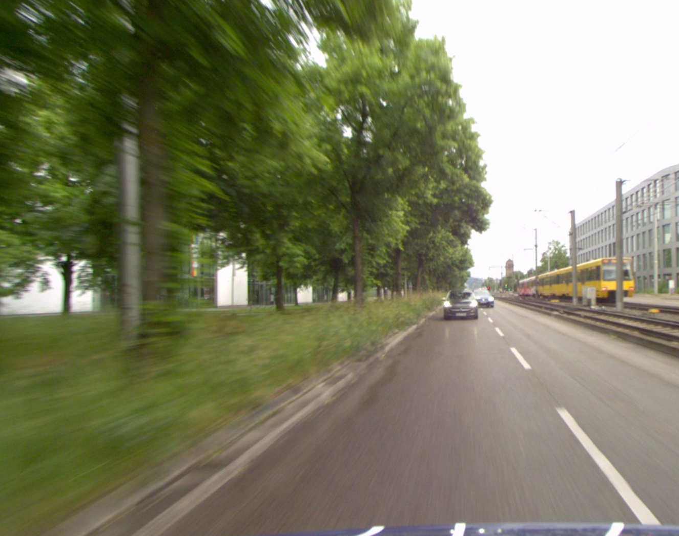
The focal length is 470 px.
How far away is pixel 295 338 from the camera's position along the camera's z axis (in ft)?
28.3

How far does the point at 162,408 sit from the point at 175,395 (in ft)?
0.70

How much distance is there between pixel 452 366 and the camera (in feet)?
31.0

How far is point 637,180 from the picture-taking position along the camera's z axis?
2188 cm

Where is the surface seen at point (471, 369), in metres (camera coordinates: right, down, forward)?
(2.69, 2.04, 8.95)

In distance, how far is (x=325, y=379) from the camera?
8.10 meters

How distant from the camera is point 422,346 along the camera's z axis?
43.1ft

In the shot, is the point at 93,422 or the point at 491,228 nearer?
the point at 93,422

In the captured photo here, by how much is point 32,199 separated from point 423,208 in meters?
16.8

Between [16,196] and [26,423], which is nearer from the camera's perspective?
[26,423]

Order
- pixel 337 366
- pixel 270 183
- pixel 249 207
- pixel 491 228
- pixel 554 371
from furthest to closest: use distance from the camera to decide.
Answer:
1. pixel 491 228
2. pixel 249 207
3. pixel 270 183
4. pixel 337 366
5. pixel 554 371

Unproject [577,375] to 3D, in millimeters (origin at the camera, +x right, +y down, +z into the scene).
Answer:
(4290, 1934, 7538)

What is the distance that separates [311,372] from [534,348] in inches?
255

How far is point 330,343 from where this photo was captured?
8.31m

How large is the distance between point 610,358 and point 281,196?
36.9 feet

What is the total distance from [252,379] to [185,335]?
0.85 meters

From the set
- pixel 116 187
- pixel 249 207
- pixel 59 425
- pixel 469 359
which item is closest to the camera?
pixel 59 425

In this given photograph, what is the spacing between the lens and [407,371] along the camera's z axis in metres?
9.56

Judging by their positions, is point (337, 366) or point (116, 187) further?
point (116, 187)

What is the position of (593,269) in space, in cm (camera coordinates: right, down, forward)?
(2106, -2, 3473)

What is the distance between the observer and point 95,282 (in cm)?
2776

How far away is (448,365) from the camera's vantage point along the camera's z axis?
9720 mm

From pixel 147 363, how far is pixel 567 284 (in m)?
46.2
